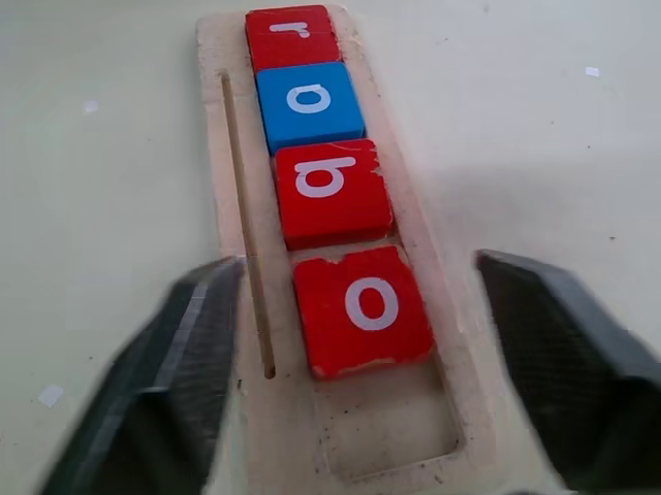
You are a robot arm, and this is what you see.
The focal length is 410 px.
Input: Estimate depth: the pale wooden tray at (225, 42). Measure in inches. Round it. Digits only.
Output: 6
Input: Next: the spot at (491, 157) or the spot at (342, 265), which is closer to the camera?
Output: spot at (342, 265)
Input: Is it the case that the spot at (542, 276) is closer to the camera than the spot at (468, 219)?
Output: yes
Input: How far is the spot at (399, 248) from where the picture was taken (inches)? Round it. Digits only.
Output: 5
Input: What's the distance to the spot at (138, 232) from the camera position (inches)? Round it. Digits only.
Output: 5
Input: Report the depth value at the spot at (210, 238). Measure in inches. Round it. Digits only.
Output: 5
